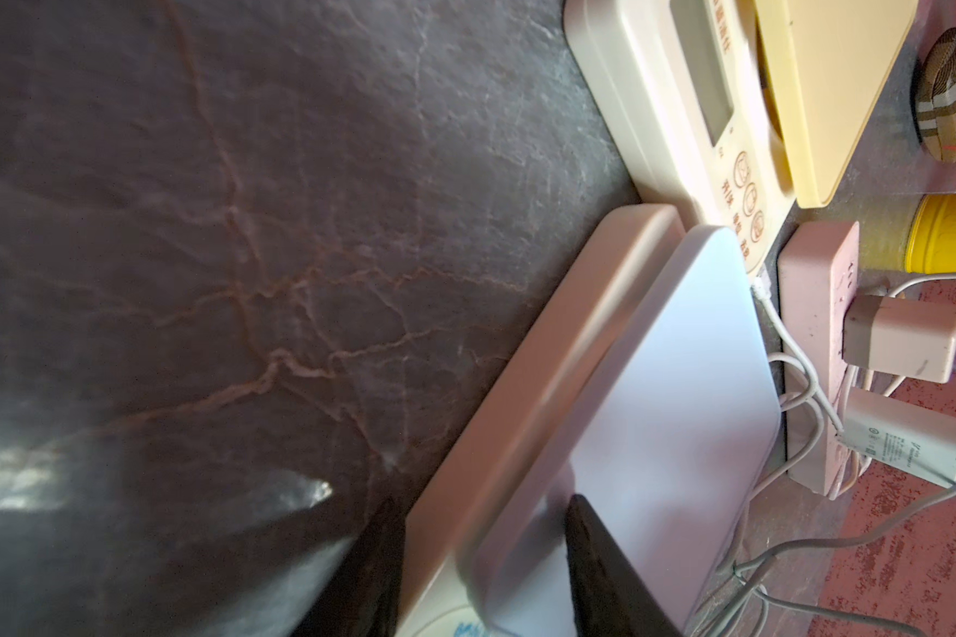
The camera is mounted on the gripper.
From the camera, how far is the pink power strip near (821,253)?

208 mm

Shift needed to aim at the pink power strip near (821,253), excluding any forward motion?

right by 191 mm, then up by 19 mm

Would moving the gripper 51 mm in its pointing direction leave it still before the pale adapter block near (901,333)? Yes or no?

yes

